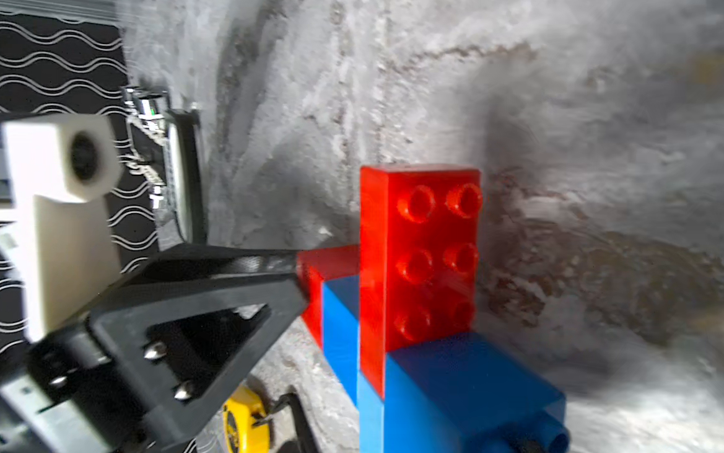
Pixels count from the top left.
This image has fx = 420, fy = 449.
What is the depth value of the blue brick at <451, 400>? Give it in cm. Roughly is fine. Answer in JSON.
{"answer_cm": 10}
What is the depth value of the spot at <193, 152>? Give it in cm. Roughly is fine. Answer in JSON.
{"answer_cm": 42}
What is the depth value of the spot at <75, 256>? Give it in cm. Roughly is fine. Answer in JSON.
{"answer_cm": 20}
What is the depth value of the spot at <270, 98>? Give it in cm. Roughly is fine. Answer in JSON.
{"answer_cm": 28}
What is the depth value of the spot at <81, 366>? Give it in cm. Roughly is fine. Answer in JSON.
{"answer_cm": 18}
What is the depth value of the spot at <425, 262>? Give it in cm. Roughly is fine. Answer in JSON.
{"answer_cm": 12}
